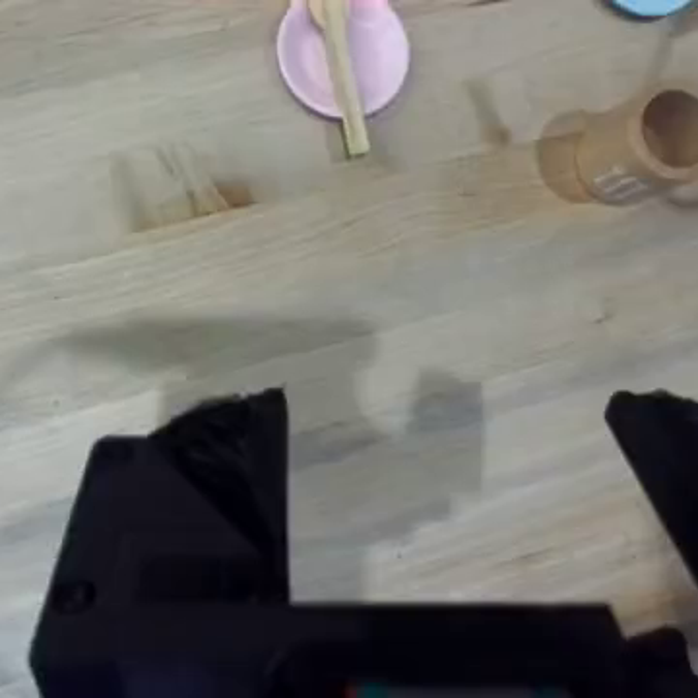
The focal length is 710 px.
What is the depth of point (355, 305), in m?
0.42
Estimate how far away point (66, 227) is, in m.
0.40
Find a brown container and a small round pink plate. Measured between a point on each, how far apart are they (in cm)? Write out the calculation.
Brown container: pixel (646, 144), depth ~ 42.2 cm
Small round pink plate: pixel (297, 49), depth ~ 41.5 cm
Difference across the image ~ 21.5 cm
Depth difference = 42.2 - 41.5 = 0.7 cm
Distance = sqrt(difference across the image**2 + depth difference**2) = sqrt(21.5**2 + 0.7**2) = 21.5 cm
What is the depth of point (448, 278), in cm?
43.2
